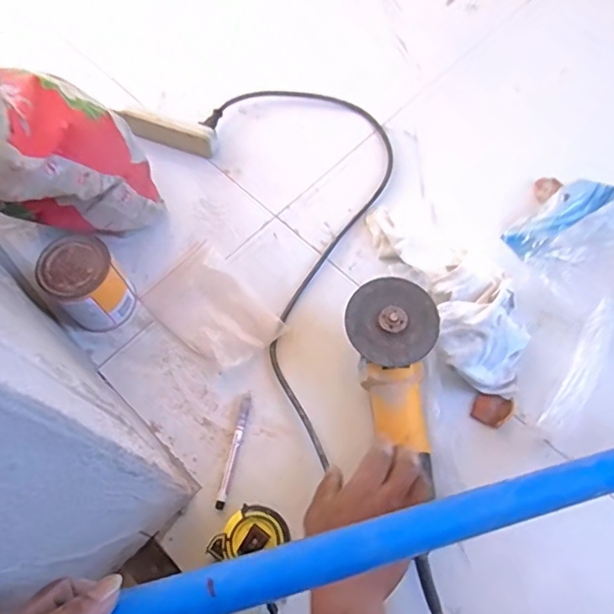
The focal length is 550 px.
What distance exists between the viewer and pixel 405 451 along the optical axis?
19.70 inches

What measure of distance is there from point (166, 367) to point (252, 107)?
428 millimetres

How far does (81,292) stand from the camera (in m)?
0.608

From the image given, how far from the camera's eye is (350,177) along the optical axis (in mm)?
779

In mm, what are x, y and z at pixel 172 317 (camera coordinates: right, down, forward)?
(-172, 13, 695)

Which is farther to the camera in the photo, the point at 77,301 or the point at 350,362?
the point at 350,362

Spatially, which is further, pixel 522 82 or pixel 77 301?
pixel 522 82

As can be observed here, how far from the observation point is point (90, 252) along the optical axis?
625mm

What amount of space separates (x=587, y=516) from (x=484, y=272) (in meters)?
0.297

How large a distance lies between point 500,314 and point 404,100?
402 mm

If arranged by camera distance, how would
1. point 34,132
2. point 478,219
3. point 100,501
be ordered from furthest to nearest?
point 478,219
point 34,132
point 100,501

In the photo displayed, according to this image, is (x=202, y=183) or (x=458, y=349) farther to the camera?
(x=202, y=183)

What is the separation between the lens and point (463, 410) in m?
0.644

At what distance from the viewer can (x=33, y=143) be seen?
524mm

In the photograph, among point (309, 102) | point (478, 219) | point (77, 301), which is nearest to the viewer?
point (77, 301)

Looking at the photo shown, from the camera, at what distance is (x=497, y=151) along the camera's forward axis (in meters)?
0.812

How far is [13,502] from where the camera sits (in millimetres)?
305

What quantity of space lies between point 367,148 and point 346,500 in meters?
0.525

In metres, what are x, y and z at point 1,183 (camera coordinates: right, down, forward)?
(-0.292, -0.118, 0.522)

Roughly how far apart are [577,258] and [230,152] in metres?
0.498

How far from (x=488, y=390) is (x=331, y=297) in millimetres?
226

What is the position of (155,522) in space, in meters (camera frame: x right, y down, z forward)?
(-0.157, 0.224, 0.566)

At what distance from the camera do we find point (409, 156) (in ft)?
2.629
